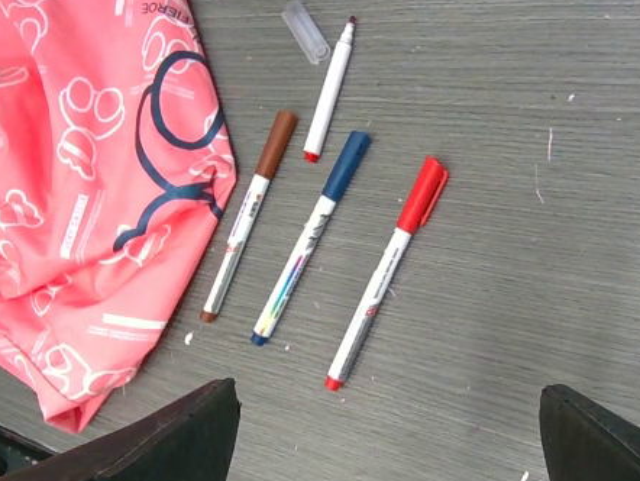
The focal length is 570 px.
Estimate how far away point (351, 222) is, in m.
0.334
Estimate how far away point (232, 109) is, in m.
0.371
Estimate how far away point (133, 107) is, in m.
0.365
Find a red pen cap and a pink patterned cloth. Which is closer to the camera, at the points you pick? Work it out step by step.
Red pen cap: at (433, 178), depth ≈ 30.4 cm
Pink patterned cloth: at (89, 165), depth ≈ 36.0 cm
Compare the depths: 30.4 < 36.0
Closer: red pen cap
